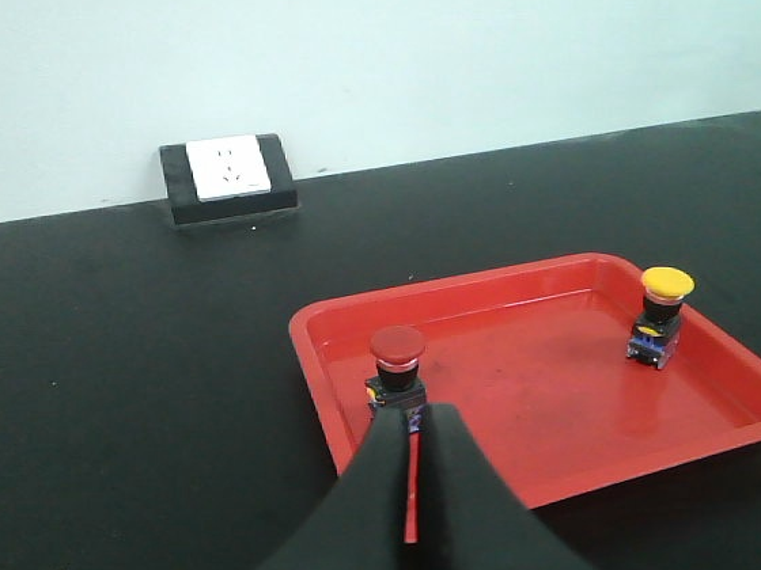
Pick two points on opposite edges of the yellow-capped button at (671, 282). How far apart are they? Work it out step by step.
Actual size ≈ 4.0 cm
Endpoints: (642, 282), (693, 282)
Size in pixels = 693 - 642 = 51 px
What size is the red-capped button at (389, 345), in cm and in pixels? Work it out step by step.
Actual size ≈ 3.7 cm
Endpoints: (370, 345), (424, 345)
Size in pixels = 424 - 370 = 54 px
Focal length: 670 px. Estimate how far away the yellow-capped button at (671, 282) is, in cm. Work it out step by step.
Distance = focal length * actual size / size in pixels = 670 * 4.0 / 51 = 52.5 cm
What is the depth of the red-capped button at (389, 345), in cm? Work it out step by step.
Distance = focal length * actual size / size in pixels = 670 * 3.7 / 54 = 45.9 cm
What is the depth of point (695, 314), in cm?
57.1
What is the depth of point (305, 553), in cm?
7.4
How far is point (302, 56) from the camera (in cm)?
85.2
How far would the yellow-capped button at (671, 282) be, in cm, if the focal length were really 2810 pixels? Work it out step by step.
Distance = focal length * actual size / size in pixels = 2810 * 4.0 / 51 = 220.4 cm
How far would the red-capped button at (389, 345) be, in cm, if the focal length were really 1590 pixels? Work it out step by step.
Distance = focal length * actual size / size in pixels = 1590 * 3.7 / 54 = 108.9 cm
